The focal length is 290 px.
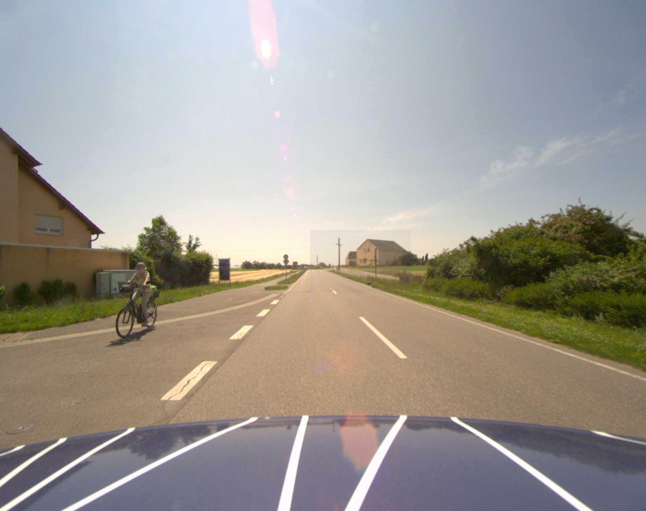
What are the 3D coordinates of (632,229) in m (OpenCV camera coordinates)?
(13.27, -1.05, 13.47)

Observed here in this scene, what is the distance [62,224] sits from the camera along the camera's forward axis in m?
18.6

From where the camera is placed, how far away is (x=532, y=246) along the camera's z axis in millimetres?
12475

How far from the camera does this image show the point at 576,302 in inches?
325

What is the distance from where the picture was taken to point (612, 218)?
13696mm

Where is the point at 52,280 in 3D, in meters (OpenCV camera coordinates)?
(-11.64, 1.07, 11.69)

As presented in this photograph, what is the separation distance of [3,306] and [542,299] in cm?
1847

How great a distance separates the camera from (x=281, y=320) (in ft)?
30.0

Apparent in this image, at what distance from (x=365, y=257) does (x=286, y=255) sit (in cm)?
1025

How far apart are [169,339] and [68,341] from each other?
275cm

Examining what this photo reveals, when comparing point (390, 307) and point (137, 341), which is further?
point (390, 307)

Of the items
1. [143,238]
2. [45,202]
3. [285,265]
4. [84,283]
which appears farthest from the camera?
[285,265]

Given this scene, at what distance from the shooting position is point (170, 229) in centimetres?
2267

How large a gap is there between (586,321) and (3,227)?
25.6 meters

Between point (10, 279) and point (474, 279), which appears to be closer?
point (10, 279)

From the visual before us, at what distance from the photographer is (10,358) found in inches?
220

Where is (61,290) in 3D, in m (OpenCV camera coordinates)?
(-11.20, 1.50, 11.64)

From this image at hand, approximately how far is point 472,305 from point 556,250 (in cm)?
343

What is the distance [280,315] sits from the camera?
32.9 ft

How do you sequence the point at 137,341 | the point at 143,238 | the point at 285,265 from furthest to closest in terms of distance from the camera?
the point at 285,265 → the point at 143,238 → the point at 137,341

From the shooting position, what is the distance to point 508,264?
1156cm

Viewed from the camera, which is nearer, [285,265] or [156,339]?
[156,339]

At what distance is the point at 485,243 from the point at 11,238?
24661 millimetres
